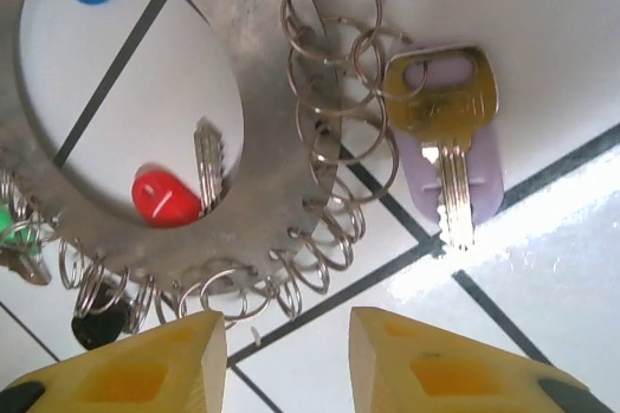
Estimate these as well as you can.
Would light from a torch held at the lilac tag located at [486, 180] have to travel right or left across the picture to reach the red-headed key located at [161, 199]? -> Left
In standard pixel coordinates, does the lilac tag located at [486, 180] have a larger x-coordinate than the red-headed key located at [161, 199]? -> Yes
